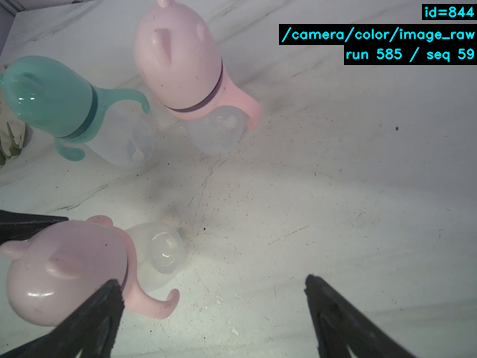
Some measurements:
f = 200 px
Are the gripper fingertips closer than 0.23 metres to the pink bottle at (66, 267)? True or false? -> true
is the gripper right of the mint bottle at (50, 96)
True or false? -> true
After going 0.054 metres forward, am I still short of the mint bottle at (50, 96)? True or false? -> true
